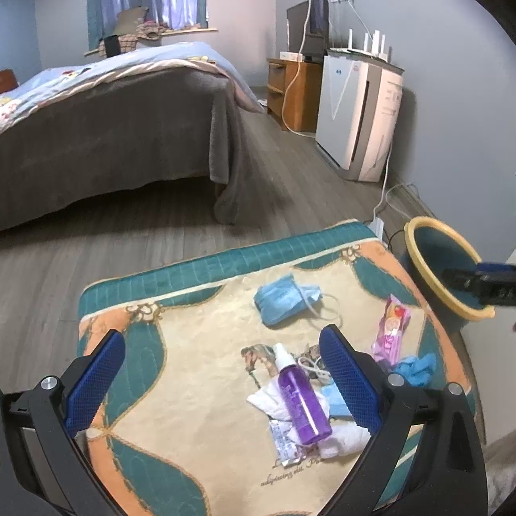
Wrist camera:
> Suppose the gripper picks items starting from the bottom of the frame and working up. Which of the crumpled blue glove seen at 416,367 or the white air purifier seen at 358,114 does it pick second?
the white air purifier
> Drawing a vertical divider line midway between the pink snack wrapper seen at 391,330 and the blue face mask seen at 282,301, which side of it is the blue face mask seen at 282,301 on, right or left?
left
> From the camera's angle, does the crumpled blue glove seen at 416,367 head right if it's pushed away from the blue face mask seen at 282,301?
yes
> Does a band rising from the image's bottom edge touch the white air purifier seen at 358,114 before it touches the crumpled blue glove seen at 416,367?
no
